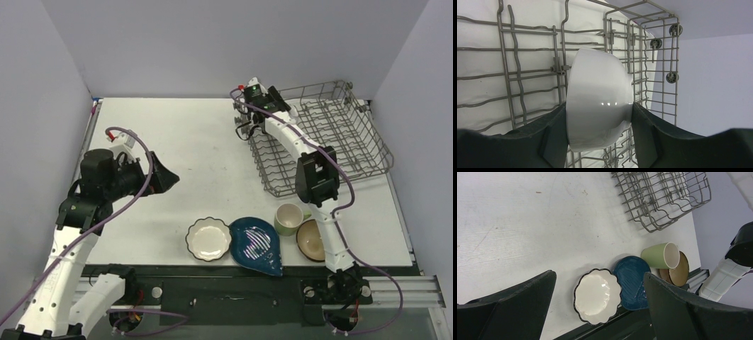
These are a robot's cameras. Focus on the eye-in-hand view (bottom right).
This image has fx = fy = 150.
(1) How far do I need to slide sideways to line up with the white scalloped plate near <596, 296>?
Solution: Left: 17 mm.
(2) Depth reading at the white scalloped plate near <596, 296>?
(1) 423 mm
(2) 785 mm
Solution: (1) 423 mm
